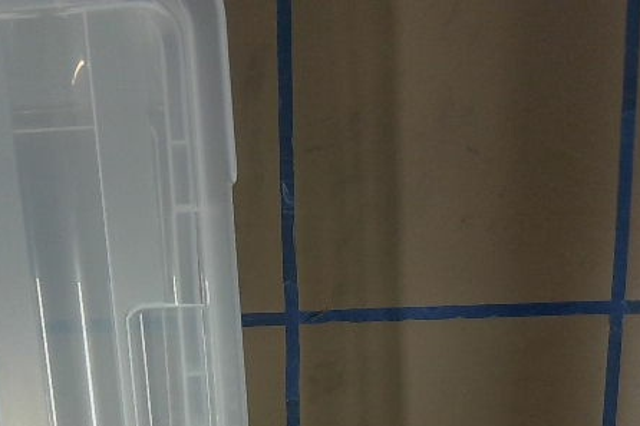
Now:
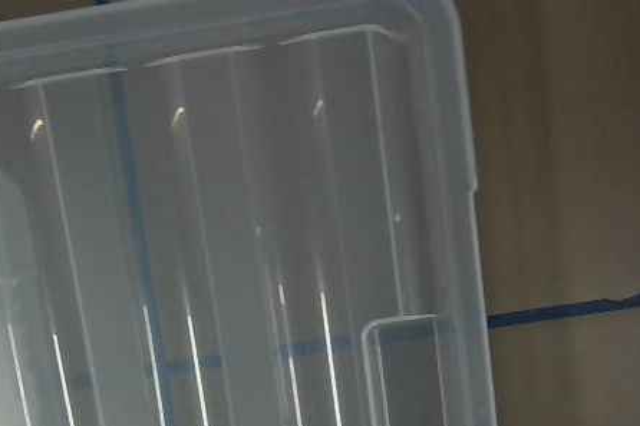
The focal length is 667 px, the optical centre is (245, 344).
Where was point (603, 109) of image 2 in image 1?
out of view
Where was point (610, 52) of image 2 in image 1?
out of view
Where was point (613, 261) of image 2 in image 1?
out of view
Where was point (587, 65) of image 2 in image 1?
out of view
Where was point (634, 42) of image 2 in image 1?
out of view
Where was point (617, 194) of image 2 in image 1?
out of view
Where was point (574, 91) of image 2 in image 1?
out of view
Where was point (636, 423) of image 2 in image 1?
out of view
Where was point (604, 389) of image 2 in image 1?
out of view
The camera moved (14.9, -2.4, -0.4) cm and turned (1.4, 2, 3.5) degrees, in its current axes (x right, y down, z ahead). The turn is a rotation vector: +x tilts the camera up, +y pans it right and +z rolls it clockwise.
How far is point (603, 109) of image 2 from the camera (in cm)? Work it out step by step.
Same point in image 1: out of view, so can't triangulate
Depth ≈ 46.5 cm
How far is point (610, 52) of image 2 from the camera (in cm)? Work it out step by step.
Same point in image 1: out of view, so can't triangulate
Depth ≈ 45.9 cm
